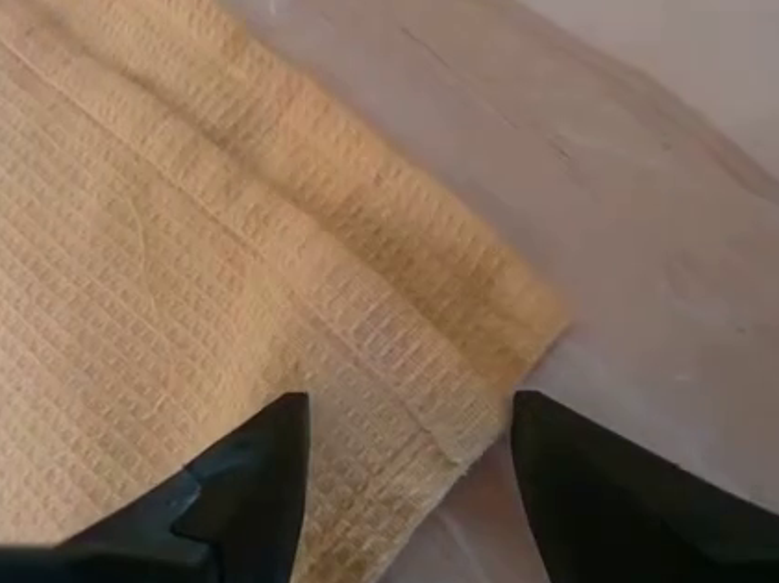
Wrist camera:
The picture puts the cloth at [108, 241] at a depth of 14 centimetres.
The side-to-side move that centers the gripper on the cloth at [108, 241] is 7 centimetres to the left.
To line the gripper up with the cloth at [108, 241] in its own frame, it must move 2 centimetres up.
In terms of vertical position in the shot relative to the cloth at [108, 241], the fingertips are further down.
